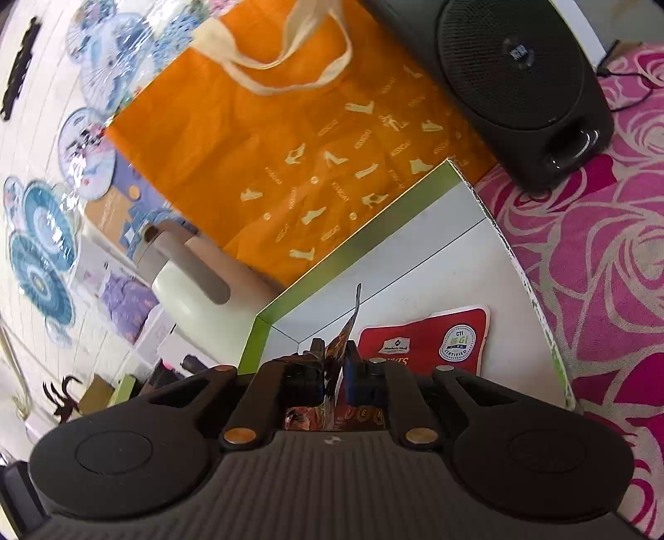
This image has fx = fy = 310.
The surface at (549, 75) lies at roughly 14.8 cm from the camera.
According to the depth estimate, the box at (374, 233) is 28.1 cm from the camera.
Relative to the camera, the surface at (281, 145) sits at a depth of 29.2 cm.
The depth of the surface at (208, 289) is 32.4 cm.
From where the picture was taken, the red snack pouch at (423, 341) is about 21.8 cm away.
